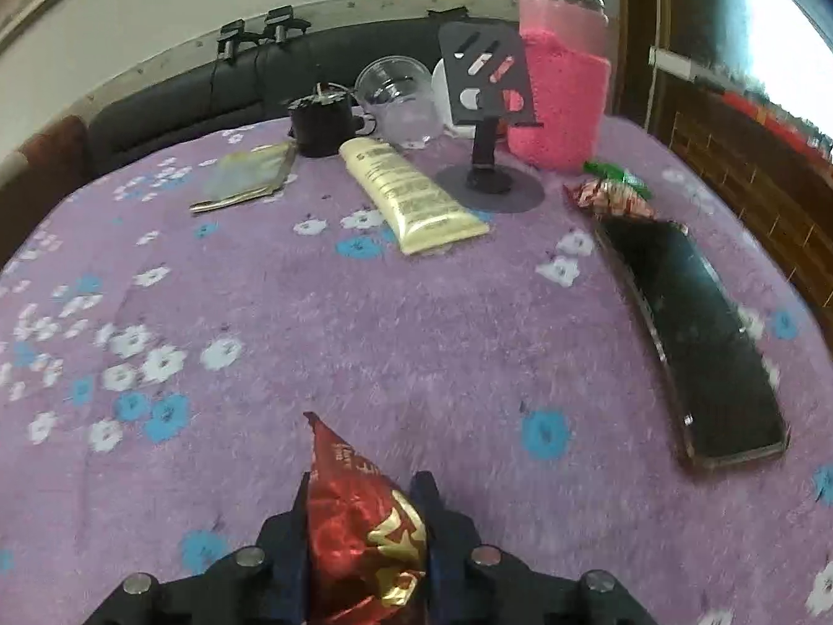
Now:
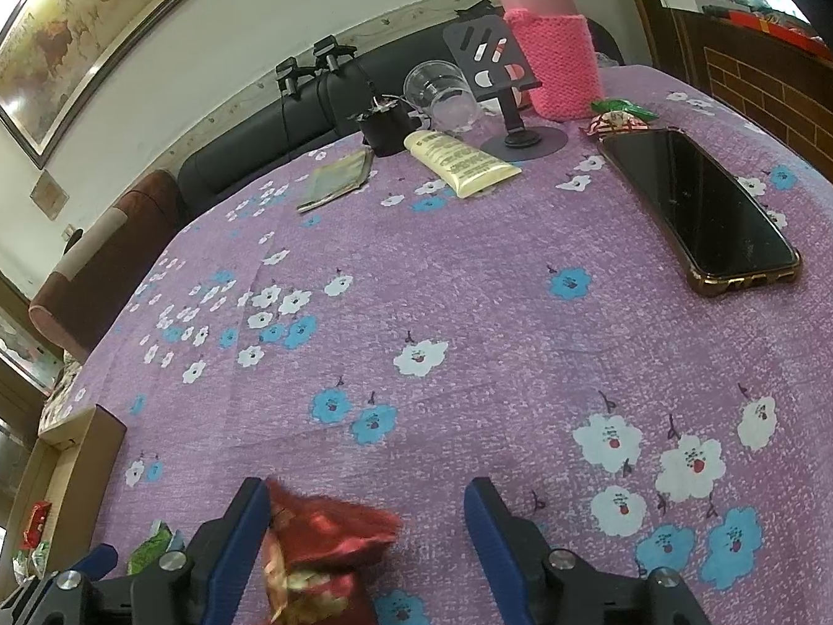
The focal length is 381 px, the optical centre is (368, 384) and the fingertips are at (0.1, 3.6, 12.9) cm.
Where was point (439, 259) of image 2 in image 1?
[371, 358]
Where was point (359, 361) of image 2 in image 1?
[245, 497]
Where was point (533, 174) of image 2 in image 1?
[503, 238]
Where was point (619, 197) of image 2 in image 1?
[613, 309]
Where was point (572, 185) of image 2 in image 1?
[555, 272]
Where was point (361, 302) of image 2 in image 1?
[250, 395]
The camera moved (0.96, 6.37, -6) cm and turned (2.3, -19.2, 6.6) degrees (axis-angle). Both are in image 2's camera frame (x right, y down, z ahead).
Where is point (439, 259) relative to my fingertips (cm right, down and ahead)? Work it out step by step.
Match in image 1: (371, 358)
Lens distortion: small
Without the rotation = (371, 358) rotated by (-2.3, 19.2, -6.6) degrees = (501, 364)
Parallax in y = 364 − 259 = 105 px
Pixels from centre = 364 − 384 = -20 px
Depth = (focal length × move down − pixels from centre × move ahead) / parallax = (381 × 6.37 − (-20) × (-6)) / 105 = (2426.97 − 120) / 105 = 2306.97 / 105 = 22.0 cm
Right of the camera ≈ 4.3 cm
Down from the camera ≈ -7.6 cm
Offset = (right, down, depth) − fingertips = (4.3, -7.6, 22.0) − (0.1, 3.6, 12.9) = (4.2, -11.2, 9.1) cm
Would the fingertips close on that exact spot? no
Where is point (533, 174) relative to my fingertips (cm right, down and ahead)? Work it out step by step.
Match in image 1: (503, 238)
Lens distortion: too large to triangulate
Depth by eye ≈ 22.5 cm
Right of the camera ≈ 11.9 cm
Down from the camera ≈ -15.1 cm
Offset = (right, down, depth) − fingertips = (11.9, -15.1, 22.5) − (0.1, 3.6, 12.9) = (11.8, -18.7, 9.6) cm
Would the fingertips close on that exact spot? no
